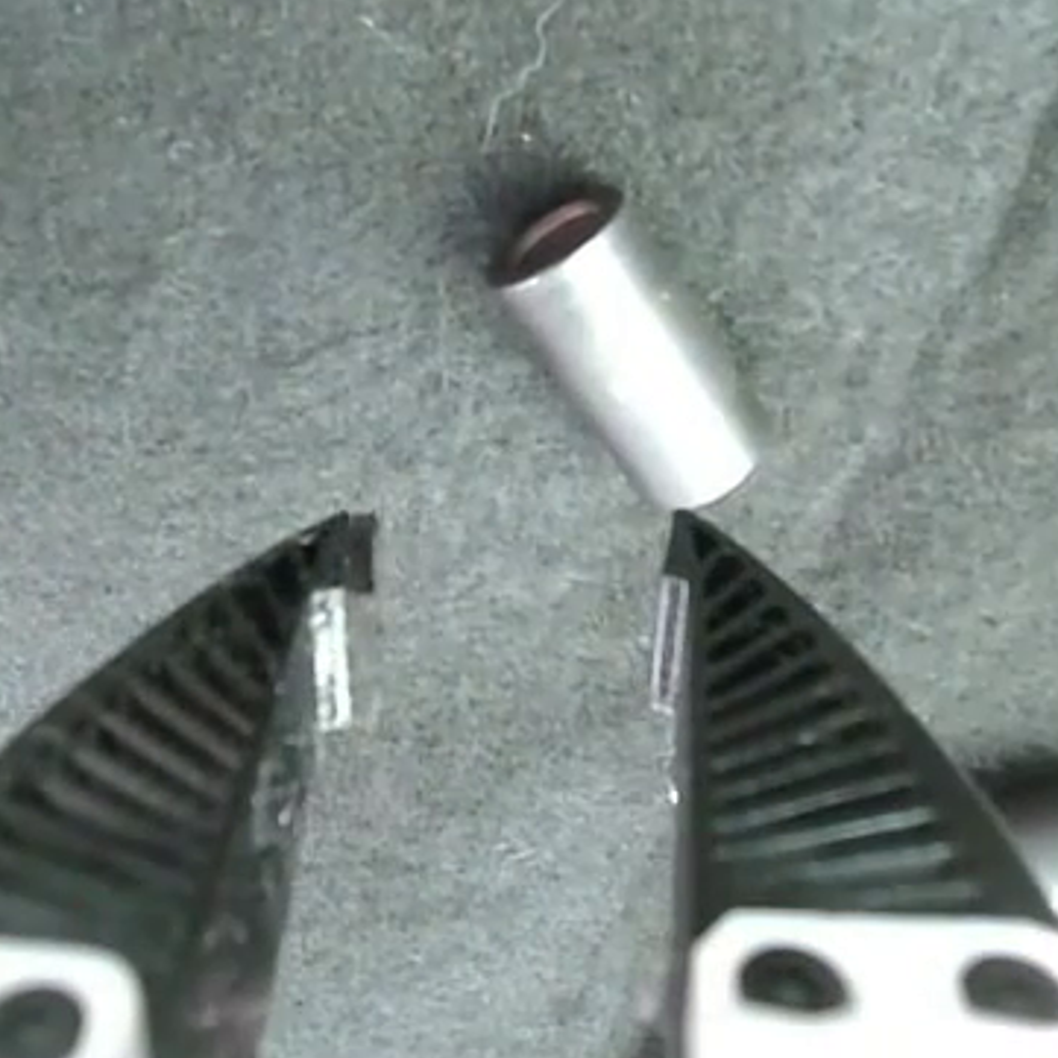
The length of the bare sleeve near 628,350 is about 39 mm.
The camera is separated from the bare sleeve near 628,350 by 146 mm.
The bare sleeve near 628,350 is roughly 17 mm across.
